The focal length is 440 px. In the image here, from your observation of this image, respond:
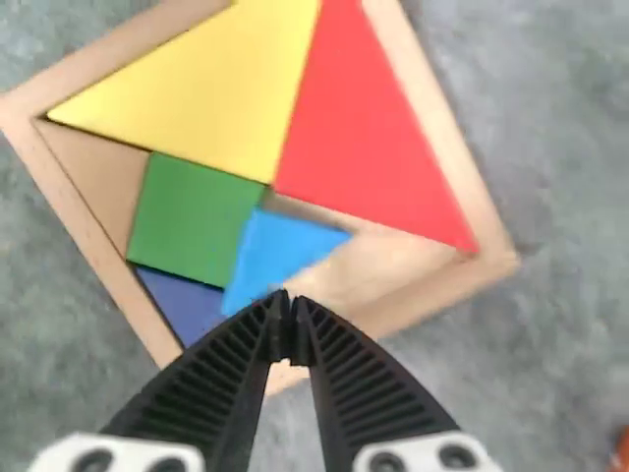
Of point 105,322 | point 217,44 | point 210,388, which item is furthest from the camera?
point 105,322

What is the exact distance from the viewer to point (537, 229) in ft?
0.494

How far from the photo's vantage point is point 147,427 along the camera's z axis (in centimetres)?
7.9

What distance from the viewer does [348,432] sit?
0.084 meters

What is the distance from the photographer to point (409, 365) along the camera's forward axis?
0.160 meters

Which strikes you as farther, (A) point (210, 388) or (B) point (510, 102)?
(B) point (510, 102)

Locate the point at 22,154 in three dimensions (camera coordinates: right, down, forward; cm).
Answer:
(-9.1, -2.5, 13.3)

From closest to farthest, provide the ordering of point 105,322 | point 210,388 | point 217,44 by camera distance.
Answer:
point 210,388 → point 217,44 → point 105,322

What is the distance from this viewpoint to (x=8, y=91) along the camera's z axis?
0.452 feet

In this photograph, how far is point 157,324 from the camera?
0.144 metres

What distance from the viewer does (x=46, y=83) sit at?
13.0 cm

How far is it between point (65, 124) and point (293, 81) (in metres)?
0.069

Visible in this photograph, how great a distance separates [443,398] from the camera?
6.42 inches

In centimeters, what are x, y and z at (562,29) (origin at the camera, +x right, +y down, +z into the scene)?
(7.5, -6.6, 14.1)

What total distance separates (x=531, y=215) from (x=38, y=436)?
190 millimetres

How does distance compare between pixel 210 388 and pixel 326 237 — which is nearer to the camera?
pixel 210 388

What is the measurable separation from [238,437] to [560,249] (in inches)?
4.80

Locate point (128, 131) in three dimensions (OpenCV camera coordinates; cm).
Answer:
(-5.8, -3.1, 13.2)

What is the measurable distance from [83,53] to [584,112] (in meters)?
0.156

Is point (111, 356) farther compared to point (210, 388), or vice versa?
point (111, 356)

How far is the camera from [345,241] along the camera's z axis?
0.141 metres

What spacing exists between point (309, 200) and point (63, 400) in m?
0.114

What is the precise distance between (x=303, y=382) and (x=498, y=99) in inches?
4.58
